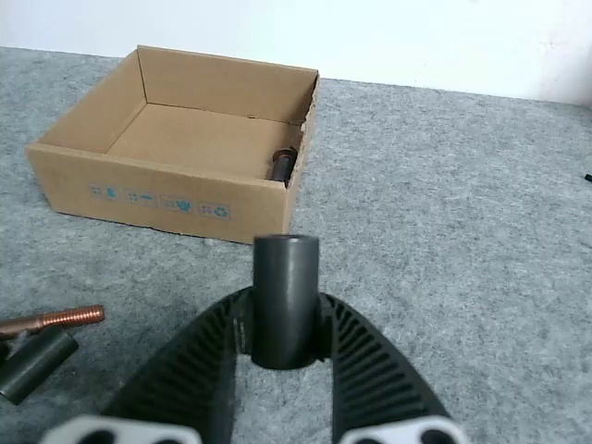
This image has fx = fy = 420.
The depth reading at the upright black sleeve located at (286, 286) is 117 millimetres.
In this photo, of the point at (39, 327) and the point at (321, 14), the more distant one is the point at (321, 14).
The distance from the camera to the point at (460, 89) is 435 millimetres.
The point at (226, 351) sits 96 millimetres from the camera.
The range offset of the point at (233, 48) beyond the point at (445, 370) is 213 millimetres.
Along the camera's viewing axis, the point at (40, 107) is 358 millimetres out.
